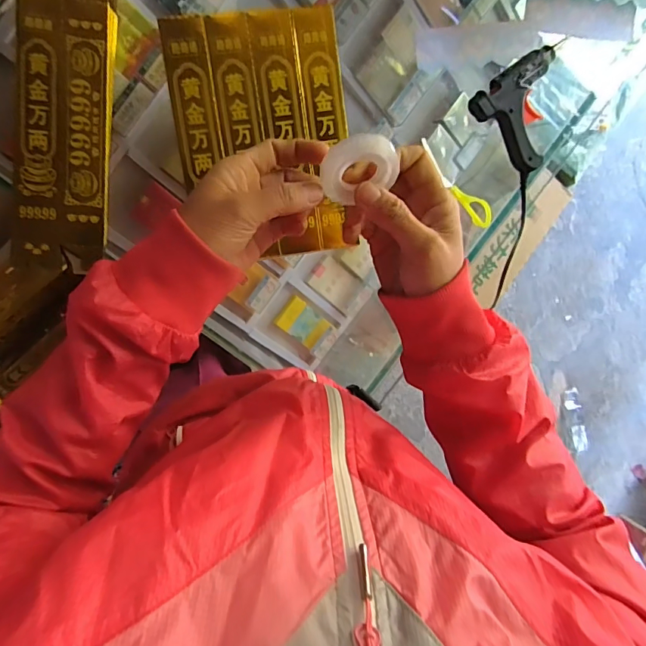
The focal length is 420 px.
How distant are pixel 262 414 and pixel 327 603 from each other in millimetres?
125

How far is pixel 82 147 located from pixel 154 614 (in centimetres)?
40.4

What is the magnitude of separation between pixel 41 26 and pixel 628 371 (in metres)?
1.875

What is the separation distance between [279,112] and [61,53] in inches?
8.49

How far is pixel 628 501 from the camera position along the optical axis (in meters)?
1.696

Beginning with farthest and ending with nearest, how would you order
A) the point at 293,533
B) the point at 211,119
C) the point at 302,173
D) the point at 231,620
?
1. the point at 211,119
2. the point at 302,173
3. the point at 293,533
4. the point at 231,620

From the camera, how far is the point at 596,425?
162.0cm

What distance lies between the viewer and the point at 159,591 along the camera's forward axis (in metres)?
0.175

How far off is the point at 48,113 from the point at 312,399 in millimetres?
370

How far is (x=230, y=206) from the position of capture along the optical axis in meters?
0.259

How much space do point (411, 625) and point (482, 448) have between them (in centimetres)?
17.3

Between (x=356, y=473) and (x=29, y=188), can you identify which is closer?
(x=356, y=473)

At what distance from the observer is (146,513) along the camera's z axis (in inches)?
7.83

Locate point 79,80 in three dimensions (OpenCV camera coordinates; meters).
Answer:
(-0.237, -0.235, 0.382)

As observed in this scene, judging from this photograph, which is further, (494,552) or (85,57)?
(85,57)

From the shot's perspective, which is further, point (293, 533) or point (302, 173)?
point (302, 173)

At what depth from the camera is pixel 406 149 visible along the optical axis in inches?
11.85

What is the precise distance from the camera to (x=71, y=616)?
0.515 ft

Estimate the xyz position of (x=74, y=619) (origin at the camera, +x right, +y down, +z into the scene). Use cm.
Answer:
(-9.7, 11.5, 15.7)

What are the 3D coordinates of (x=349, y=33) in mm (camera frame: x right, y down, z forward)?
(31, -378, 555)

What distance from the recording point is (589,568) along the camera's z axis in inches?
12.24

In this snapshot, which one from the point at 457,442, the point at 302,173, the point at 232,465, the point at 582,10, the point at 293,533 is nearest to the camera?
the point at 293,533

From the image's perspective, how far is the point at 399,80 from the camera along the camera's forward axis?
612 millimetres
